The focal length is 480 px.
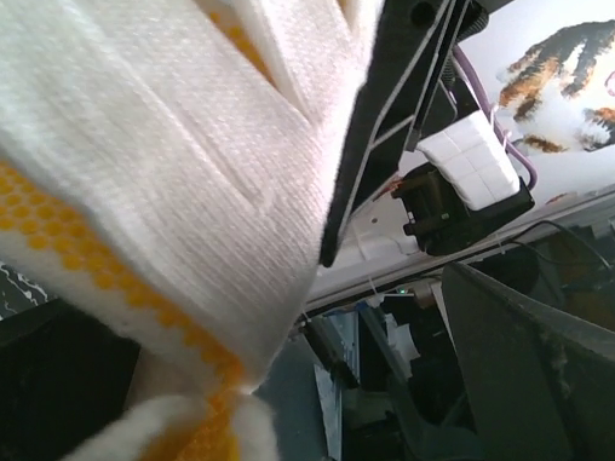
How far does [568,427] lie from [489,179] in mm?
382

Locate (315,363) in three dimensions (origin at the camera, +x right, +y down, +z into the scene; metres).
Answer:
(0.017, 0.288, 1.041)

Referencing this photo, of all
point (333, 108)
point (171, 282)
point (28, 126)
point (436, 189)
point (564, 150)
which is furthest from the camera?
point (564, 150)

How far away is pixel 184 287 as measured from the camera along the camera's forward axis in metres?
0.094

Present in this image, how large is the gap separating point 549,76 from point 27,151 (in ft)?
2.668

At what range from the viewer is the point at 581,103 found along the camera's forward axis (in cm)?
74.5

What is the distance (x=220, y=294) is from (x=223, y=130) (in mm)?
34

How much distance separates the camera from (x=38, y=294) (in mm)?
458

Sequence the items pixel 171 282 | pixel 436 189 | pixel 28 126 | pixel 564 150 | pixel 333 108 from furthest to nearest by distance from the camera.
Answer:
pixel 564 150 > pixel 436 189 > pixel 333 108 > pixel 171 282 > pixel 28 126

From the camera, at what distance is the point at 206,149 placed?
9.3cm

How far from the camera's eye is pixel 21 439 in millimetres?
82

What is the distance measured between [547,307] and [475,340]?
25mm

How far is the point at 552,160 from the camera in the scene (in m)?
0.795

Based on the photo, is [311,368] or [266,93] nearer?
[266,93]

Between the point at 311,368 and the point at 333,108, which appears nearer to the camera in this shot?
the point at 333,108

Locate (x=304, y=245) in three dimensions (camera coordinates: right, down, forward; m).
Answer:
(-0.001, 0.003, 0.115)

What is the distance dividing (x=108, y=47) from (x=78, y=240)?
0.113 ft

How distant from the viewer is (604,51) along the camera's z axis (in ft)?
2.315

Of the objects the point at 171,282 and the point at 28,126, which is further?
the point at 171,282

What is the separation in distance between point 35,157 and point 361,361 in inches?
57.82

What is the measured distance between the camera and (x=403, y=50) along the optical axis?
0.458 ft

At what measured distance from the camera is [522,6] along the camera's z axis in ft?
2.247

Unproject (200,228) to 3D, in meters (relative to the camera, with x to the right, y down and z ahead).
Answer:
(-0.021, -0.001, 0.093)
